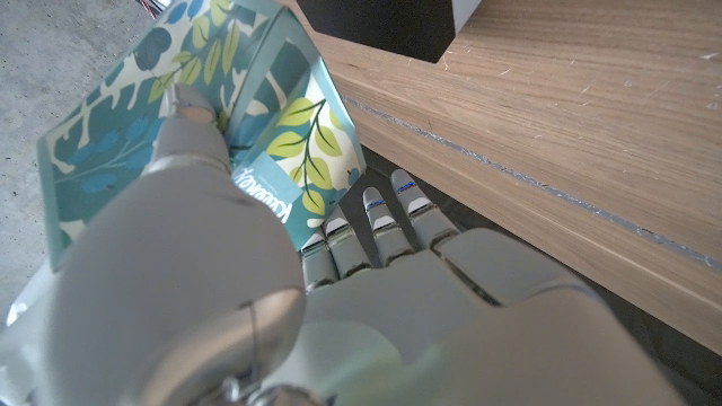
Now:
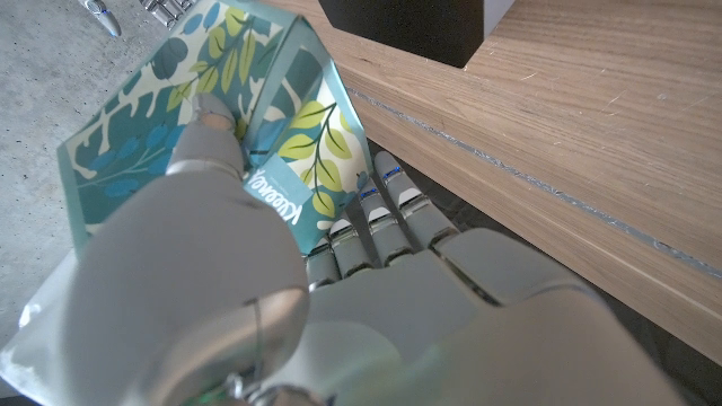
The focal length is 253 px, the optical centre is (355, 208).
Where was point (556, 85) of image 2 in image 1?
[532, 78]
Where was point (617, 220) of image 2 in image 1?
[601, 209]
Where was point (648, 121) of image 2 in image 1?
[618, 108]
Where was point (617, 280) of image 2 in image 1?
[607, 270]
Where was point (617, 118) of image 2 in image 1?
[590, 108]
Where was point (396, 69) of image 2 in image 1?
[382, 72]
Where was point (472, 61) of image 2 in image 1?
[451, 59]
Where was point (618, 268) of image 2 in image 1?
[607, 259]
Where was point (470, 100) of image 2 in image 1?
[454, 99]
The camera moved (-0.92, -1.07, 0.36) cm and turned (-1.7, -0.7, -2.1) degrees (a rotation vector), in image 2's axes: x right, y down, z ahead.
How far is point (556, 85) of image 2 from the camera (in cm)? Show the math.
Same point in image 1: (532, 78)
Lens distortion: small, but non-square pixels can throw off triangulation
Depth by eye ≈ 23.3 cm
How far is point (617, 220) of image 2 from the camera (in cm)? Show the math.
Same point in image 1: (601, 209)
Lens distortion: small
Corrected for the turn = (601, 209) rotated by (1.7, 0.7, 2.1) degrees = (607, 211)
Shift in x = 607 - 617 = -10 px
Pixels from centre = 607 - 355 = 252 px
Depth = (focal length × move right - pixels from centre × move ahead) / shift = (253 × (-0.92) - 252 × 0.36) / (-10) = (-232.76 - 90.72) / (-10) = -323.48 / (-10) = 32.3 cm
